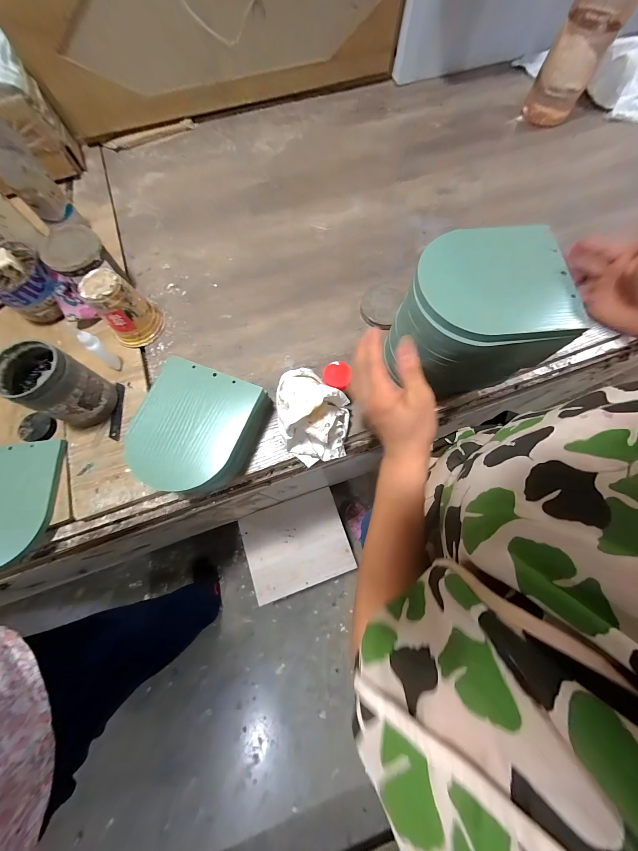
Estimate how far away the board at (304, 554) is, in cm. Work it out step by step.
Edge pixels: (247, 562), (343, 527)
True size ≈ 36.9 cm
Apparent size = √((343 − 247)² + (562 − 527)²) = 102 px
Focal length ≈ 270 px
Distance = focal length × true size / apparent size = 270 × 36.9 / 102 = 97.7 cm
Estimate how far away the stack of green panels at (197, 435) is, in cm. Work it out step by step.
Edge pixels: (215, 370), (166, 493)
True size ≈ 18.9 cm
Apparent size = √((215 − 166)² + (493 − 370)²) = 132 px
Distance = focal length × true size / apparent size = 270 × 18.9 / 132 = 38.7 cm
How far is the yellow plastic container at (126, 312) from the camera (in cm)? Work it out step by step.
Edge pixels: (91, 271), (154, 341)
True size ≈ 15.3 cm
Apparent size = √((154 − 91)² + (341 − 271)²) = 94 px
Distance = focal length × true size / apparent size = 270 × 15.3 / 94 = 43.9 cm
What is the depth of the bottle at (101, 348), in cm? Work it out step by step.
Edge pixels: (76, 331), (122, 367)
True size ≈ 9.3 cm
Apparent size = √((122 − 76)² + (367 − 331)²) = 58 px
Distance = focal length × true size / apparent size = 270 × 9.3 / 58 = 43.3 cm
